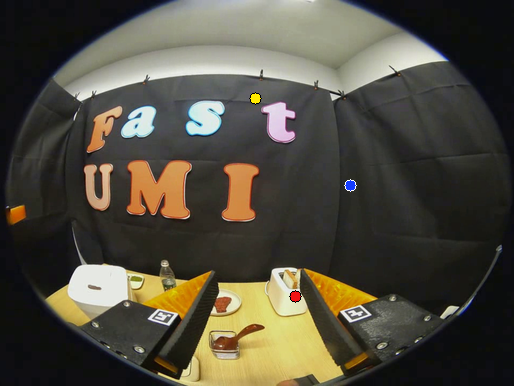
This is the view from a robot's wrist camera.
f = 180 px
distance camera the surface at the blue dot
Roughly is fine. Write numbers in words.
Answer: eighty-two centimetres
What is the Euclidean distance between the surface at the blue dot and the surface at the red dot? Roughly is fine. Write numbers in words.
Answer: sixty-eight centimetres
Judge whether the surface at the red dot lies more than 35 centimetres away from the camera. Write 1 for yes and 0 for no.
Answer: 1
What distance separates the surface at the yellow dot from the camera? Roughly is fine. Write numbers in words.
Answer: eighty-one centimetres
